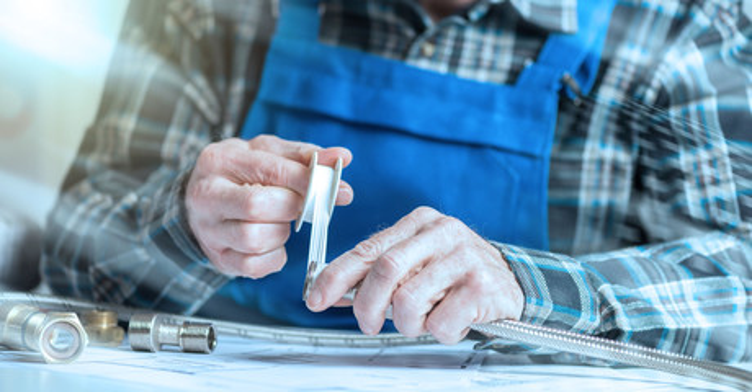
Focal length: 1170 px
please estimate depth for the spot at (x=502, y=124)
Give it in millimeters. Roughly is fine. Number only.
589

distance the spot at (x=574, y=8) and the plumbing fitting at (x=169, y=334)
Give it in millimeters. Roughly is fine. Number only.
257

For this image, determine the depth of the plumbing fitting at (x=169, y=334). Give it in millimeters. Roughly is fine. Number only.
555

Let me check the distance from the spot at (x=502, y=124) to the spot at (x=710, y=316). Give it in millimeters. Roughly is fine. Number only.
138

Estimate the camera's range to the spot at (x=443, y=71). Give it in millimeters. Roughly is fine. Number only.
636

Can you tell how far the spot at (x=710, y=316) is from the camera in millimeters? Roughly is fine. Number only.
567

